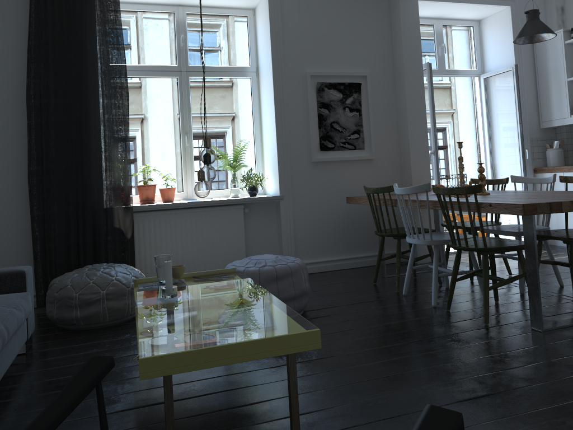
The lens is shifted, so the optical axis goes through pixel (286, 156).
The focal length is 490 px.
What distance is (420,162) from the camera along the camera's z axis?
499 cm

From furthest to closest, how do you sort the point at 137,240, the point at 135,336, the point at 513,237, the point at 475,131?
the point at 475,131 > the point at 513,237 > the point at 137,240 > the point at 135,336

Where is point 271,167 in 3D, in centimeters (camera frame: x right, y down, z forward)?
(-15, 11, 491)

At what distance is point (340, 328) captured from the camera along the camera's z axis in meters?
2.99

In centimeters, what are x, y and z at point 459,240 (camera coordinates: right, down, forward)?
(108, 53, 307)

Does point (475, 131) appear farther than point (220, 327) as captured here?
Yes

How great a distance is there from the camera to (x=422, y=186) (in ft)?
11.0

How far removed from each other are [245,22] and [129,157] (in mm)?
1973

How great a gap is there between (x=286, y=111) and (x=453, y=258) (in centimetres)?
230

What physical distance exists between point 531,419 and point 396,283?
6.68 feet

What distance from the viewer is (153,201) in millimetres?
4549

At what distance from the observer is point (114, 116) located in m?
4.18

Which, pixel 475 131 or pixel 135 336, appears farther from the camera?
pixel 475 131

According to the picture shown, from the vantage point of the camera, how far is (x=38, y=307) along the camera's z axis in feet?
12.8

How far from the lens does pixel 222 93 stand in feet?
16.8

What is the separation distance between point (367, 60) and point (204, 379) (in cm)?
366

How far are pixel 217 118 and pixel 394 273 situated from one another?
2.31 meters

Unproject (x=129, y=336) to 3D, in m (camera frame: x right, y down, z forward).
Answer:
(-0.98, 1.12, 3.07)

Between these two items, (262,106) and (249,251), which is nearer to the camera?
(249,251)

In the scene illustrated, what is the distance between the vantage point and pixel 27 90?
398 cm

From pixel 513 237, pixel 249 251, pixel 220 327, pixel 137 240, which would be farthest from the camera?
pixel 220 327

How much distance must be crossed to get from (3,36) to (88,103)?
88cm

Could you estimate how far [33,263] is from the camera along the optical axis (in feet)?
12.9
